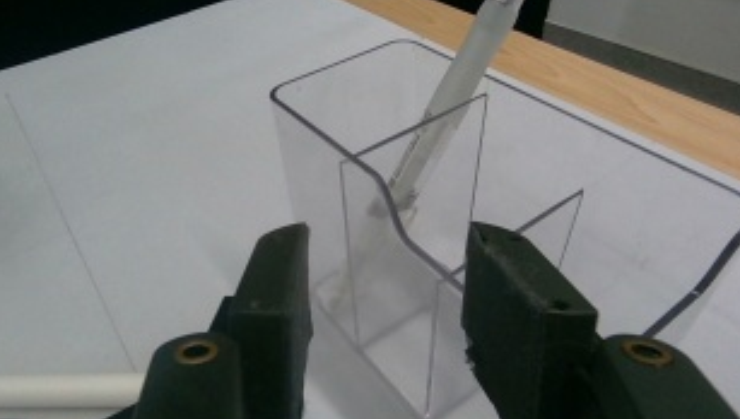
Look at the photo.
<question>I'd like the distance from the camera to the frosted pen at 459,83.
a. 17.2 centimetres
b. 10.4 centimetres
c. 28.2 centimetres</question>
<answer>a</answer>
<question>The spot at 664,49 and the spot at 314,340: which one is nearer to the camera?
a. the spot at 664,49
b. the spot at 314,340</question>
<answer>b</answer>
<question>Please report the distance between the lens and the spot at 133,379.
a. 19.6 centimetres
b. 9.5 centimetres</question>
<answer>a</answer>
